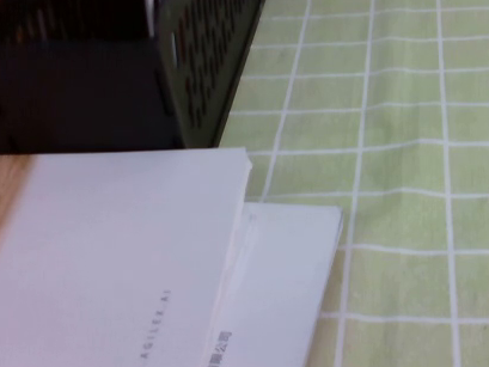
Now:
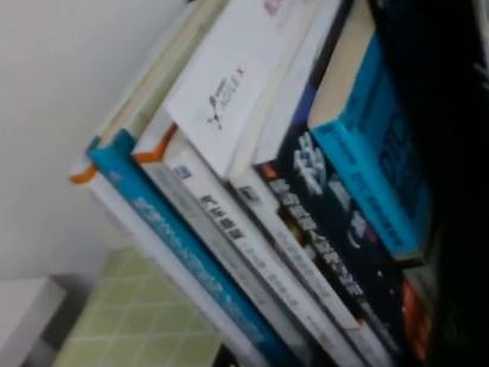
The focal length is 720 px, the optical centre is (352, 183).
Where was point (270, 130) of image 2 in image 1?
out of view
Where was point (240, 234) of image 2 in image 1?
out of view
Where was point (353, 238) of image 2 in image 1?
out of view
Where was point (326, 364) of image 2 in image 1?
out of view
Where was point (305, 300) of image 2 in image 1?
out of view
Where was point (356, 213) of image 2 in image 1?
out of view
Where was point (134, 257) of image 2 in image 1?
out of view
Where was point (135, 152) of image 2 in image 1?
out of view
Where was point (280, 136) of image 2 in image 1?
out of view
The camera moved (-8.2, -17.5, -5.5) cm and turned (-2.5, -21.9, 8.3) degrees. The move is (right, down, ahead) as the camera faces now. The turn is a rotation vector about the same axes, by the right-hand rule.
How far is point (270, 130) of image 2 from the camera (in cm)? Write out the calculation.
Same point in image 1: out of view, so can't triangulate
Estimated depth ≈ 37.6 cm
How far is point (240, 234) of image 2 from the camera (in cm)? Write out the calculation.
Same point in image 1: out of view, so can't triangulate
Estimated depth ≈ 39.2 cm
